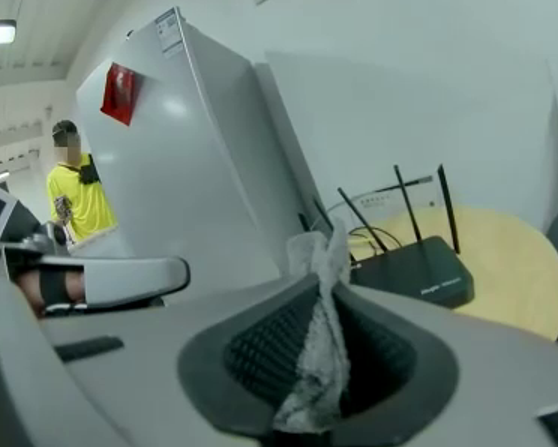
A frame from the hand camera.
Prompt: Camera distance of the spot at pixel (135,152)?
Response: 61.6 centimetres

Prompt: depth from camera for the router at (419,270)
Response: 39.6 centimetres

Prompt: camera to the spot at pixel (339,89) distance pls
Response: 62.1 centimetres

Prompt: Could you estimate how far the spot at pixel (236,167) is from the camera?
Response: 58.1 centimetres

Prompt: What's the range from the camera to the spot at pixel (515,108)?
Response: 40.2 centimetres

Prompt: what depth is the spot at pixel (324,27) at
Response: 53.6 centimetres

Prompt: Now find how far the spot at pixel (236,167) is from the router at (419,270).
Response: 48.6 centimetres

